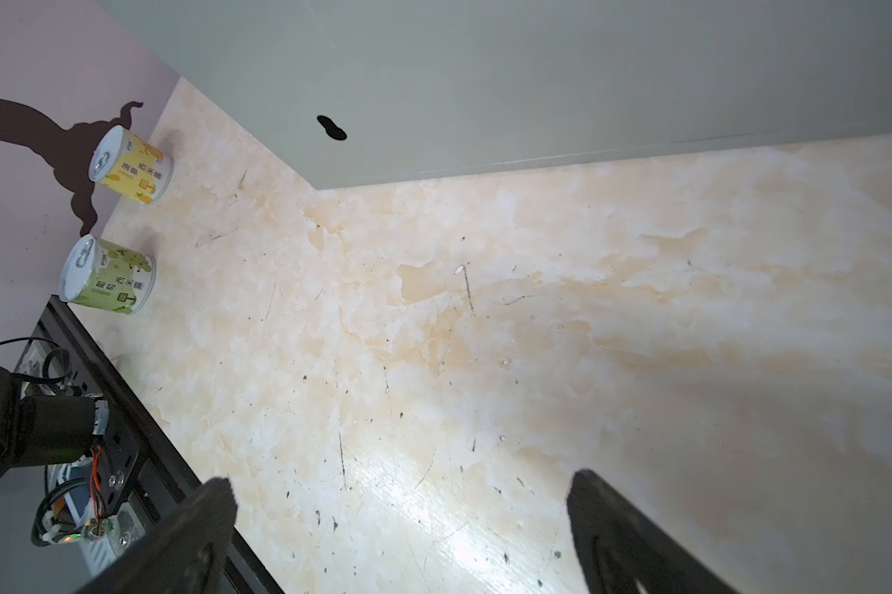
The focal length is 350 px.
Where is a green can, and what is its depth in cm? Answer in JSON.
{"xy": [106, 278], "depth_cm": 38.4}
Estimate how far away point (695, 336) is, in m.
0.17
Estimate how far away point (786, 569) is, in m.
0.14
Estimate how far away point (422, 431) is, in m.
0.22
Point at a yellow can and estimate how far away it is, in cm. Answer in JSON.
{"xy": [131, 166], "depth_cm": 43.8}
